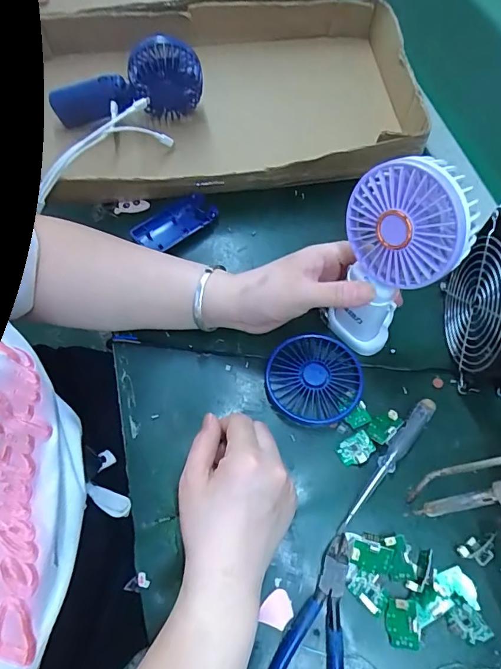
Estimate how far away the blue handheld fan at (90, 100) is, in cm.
53.4
